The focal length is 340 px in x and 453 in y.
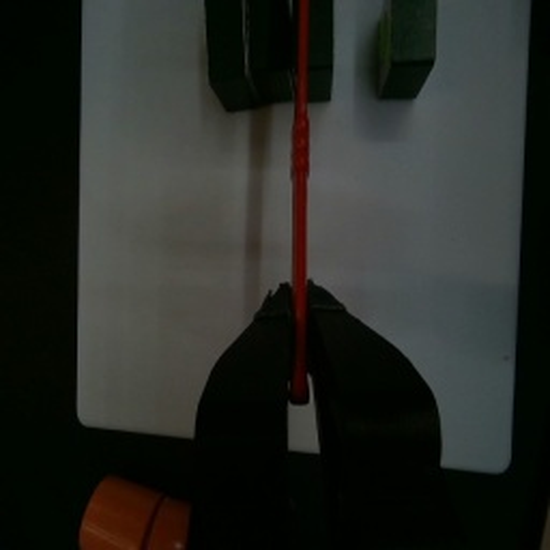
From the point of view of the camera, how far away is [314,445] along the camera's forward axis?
0.197 meters

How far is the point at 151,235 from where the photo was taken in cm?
20.7

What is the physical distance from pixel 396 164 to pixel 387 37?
0.169 feet

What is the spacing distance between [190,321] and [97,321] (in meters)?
0.062

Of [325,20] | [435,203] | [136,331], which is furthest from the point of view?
[136,331]

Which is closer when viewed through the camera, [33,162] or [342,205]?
[342,205]

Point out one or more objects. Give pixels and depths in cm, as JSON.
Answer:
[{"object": "single block", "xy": [409, 48], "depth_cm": 15.0}, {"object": "orange toy", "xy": [134, 512], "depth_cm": 18.8}]

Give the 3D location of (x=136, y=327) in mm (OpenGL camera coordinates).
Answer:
(-88, -24, -209)

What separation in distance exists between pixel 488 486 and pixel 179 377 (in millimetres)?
186

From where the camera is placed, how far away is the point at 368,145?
19.1 centimetres

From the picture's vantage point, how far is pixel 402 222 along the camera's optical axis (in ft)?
0.624

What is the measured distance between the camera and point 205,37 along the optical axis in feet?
0.657

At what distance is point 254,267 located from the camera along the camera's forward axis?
199mm

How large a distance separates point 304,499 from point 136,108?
8.12 inches

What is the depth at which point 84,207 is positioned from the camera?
21.2 cm

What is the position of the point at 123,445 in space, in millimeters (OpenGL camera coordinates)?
(-98, -81, -212)

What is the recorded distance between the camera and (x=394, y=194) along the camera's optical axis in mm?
190

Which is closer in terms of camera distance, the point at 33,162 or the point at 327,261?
the point at 327,261
